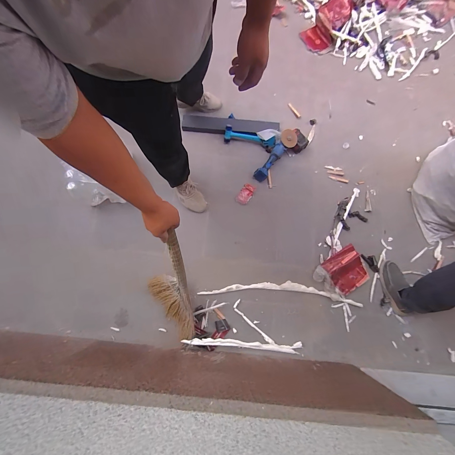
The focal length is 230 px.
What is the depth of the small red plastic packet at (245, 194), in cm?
131.6
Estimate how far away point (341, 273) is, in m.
1.22
